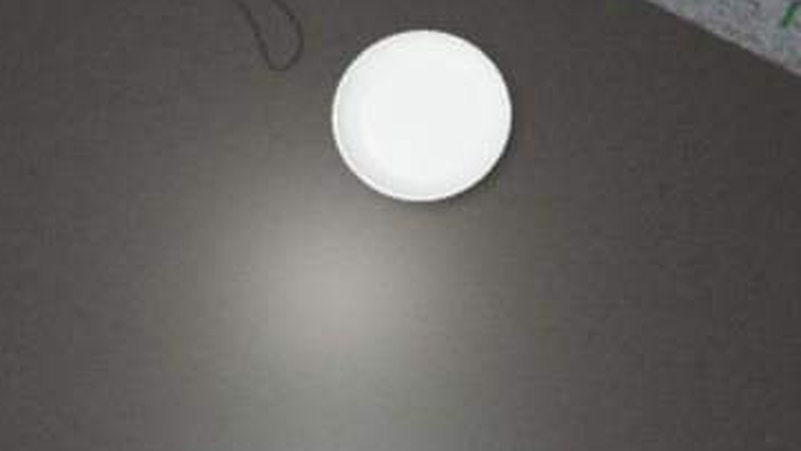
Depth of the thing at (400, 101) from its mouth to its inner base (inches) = 0.5
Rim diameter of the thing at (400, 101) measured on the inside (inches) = 5.6
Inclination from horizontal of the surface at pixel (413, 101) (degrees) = 0
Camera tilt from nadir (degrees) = 11
